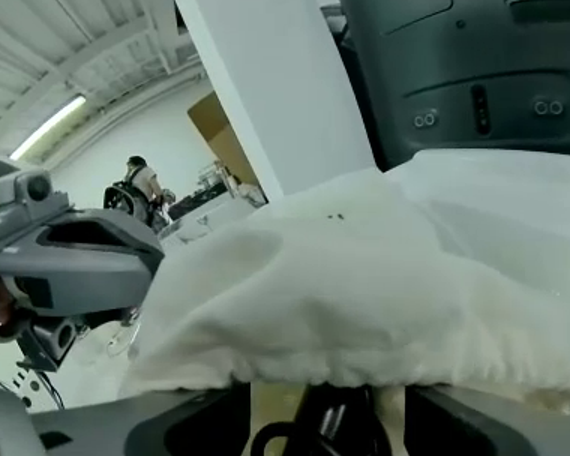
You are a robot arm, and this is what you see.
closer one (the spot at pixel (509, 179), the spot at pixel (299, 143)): the spot at pixel (509, 179)
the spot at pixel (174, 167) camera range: 3704 millimetres
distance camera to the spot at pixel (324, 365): 75 millimetres
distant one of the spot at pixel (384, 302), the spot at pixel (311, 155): the spot at pixel (311, 155)
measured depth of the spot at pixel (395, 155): 508 millimetres
